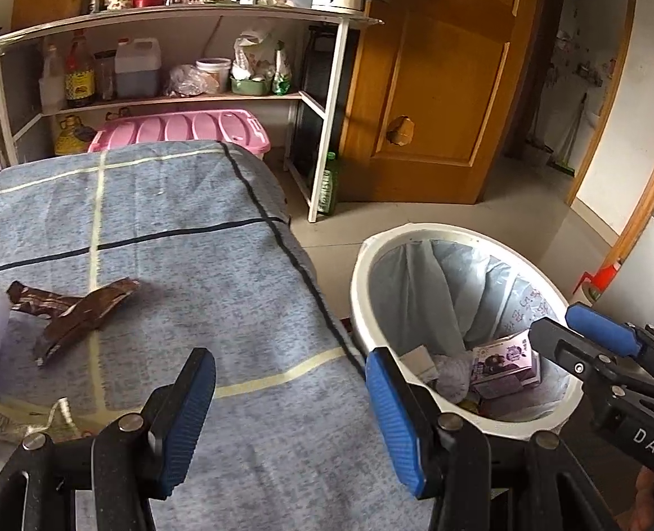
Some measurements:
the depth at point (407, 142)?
Approx. 127.5 centimeters
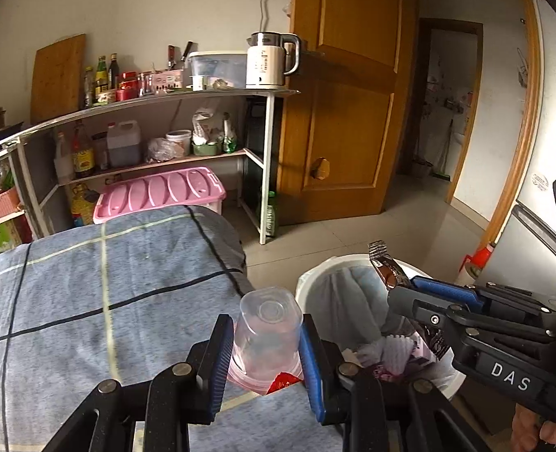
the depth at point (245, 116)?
Approx. 124.8 centimeters
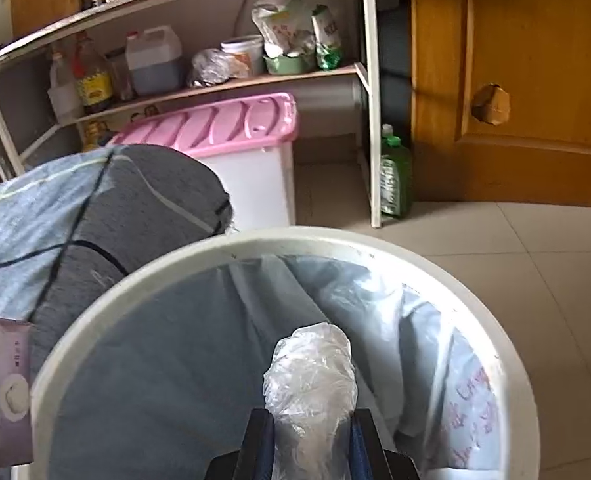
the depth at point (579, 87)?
Approx. 91.0 centimeters
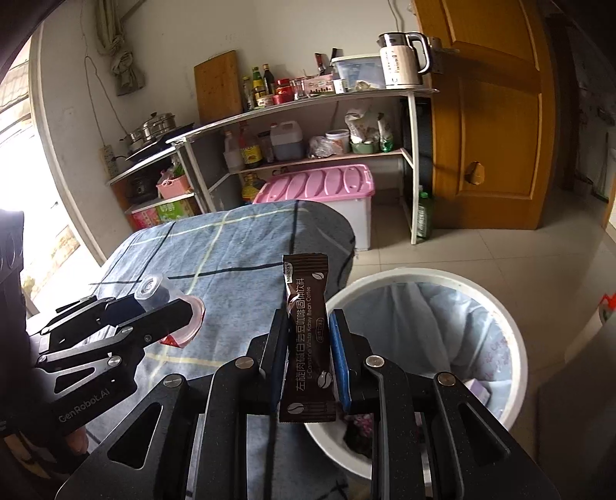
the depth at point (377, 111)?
Approx. 103.4 centimeters
